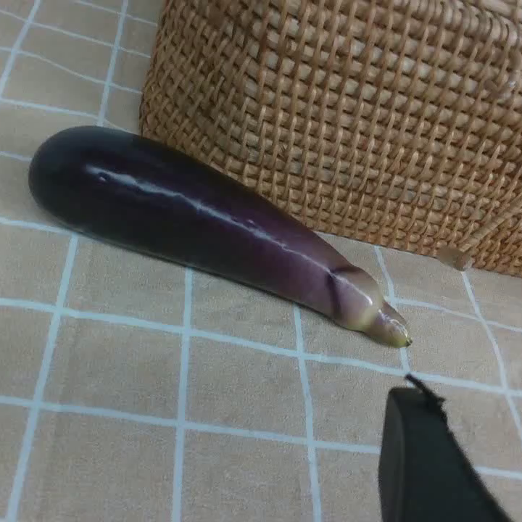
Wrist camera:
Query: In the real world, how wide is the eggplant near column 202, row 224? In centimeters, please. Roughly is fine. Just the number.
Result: 4
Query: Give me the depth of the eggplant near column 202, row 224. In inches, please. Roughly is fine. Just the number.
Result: 10
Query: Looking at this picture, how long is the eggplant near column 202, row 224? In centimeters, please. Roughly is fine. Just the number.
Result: 15
